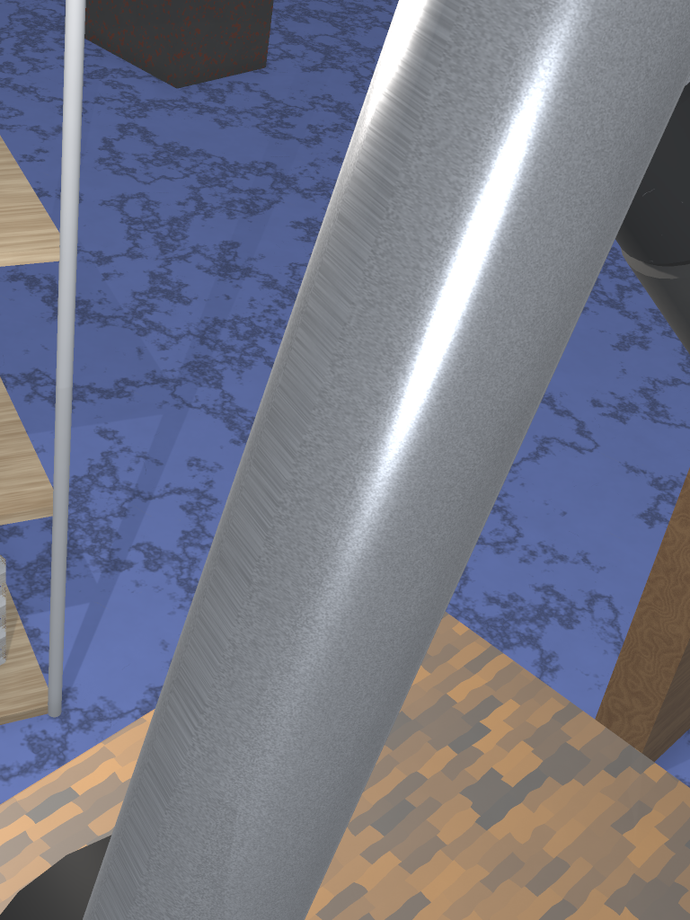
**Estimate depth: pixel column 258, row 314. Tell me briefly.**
Around 2.5 m.

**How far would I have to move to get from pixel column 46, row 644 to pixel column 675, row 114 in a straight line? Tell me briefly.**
~1.5 m

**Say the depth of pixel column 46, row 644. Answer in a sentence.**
It's about 1.7 m away.

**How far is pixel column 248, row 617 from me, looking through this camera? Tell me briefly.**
Estimated at 0.3 m.

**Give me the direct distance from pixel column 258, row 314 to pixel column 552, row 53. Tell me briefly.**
Just about 2.2 m.

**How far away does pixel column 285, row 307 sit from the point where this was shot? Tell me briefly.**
Depth: 2.5 m.

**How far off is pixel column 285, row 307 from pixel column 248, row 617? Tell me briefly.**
Best guess: 2.2 m.

